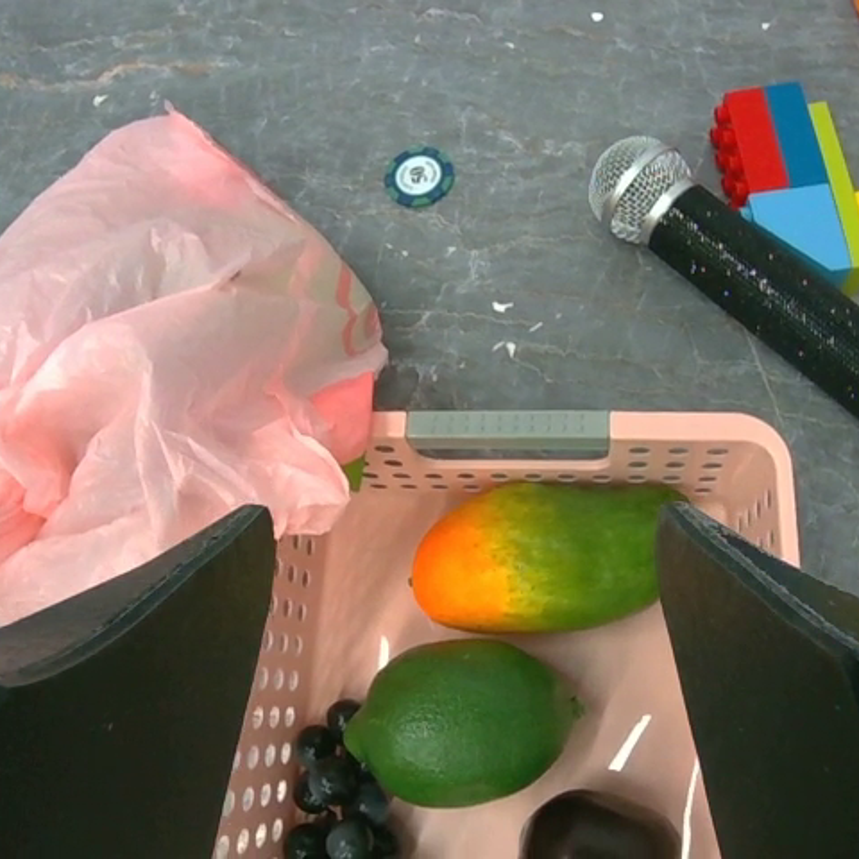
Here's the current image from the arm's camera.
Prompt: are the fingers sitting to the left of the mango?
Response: Yes

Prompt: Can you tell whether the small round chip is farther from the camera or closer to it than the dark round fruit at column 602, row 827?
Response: Farther

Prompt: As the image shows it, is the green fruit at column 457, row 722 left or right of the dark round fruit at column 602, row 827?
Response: Left

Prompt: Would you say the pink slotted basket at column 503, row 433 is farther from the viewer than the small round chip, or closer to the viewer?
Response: Closer

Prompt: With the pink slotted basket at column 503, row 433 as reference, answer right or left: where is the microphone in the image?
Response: Right

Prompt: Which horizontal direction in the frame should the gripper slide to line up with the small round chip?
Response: Left

